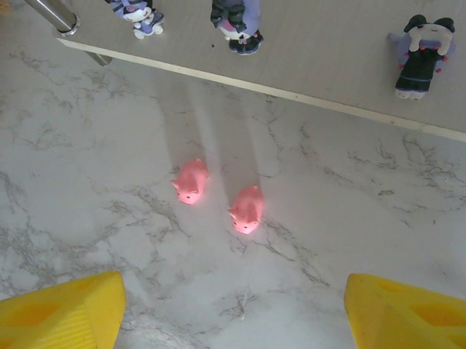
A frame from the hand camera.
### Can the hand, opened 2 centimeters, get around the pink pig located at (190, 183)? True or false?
false

